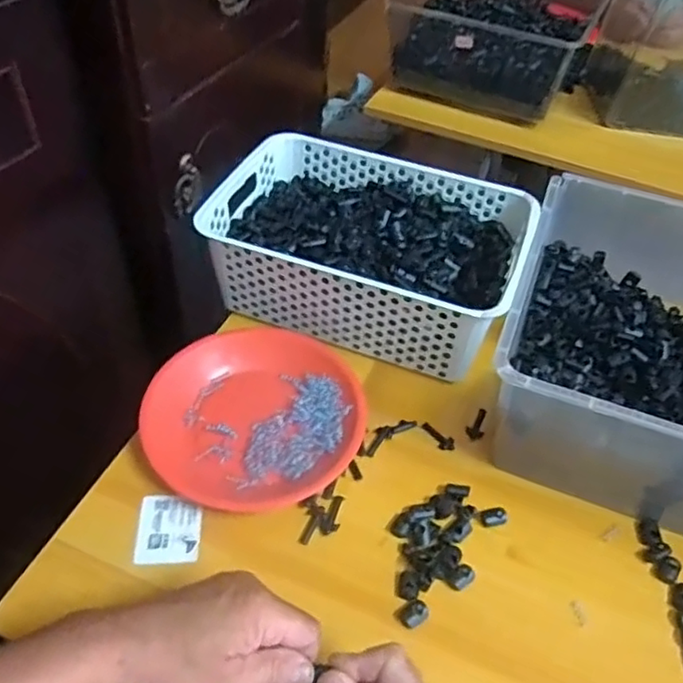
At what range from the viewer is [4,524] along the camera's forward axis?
642mm

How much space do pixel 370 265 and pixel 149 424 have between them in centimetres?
25.5

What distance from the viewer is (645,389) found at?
0.60 m

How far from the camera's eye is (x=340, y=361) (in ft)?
2.07

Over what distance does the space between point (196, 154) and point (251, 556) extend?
0.44 meters

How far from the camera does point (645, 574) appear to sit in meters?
0.51

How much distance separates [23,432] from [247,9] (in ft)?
1.65

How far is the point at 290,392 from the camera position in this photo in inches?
24.45

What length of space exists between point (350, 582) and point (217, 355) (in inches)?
9.65

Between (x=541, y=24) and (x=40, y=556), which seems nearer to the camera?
(x=40, y=556)

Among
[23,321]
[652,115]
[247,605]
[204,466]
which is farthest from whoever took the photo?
[652,115]

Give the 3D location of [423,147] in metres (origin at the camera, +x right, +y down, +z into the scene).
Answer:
(0.227, -0.540, 1.777)

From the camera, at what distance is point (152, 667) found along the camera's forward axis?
1.167 ft

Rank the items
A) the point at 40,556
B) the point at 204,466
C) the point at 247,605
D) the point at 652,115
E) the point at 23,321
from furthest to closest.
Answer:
1. the point at 652,115
2. the point at 23,321
3. the point at 204,466
4. the point at 40,556
5. the point at 247,605

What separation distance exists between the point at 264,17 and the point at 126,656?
2.148 feet

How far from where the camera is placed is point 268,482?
21.46 inches

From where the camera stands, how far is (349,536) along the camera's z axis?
1.696ft

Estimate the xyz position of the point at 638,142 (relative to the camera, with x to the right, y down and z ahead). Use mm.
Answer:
(471, -316, 1012)

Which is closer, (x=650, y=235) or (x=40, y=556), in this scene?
(x=40, y=556)

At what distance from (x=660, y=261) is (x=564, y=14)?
658 mm

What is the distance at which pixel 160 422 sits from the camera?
0.57 m

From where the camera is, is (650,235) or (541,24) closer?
(650,235)

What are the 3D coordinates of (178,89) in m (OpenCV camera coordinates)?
(-0.163, -0.253, 0.641)
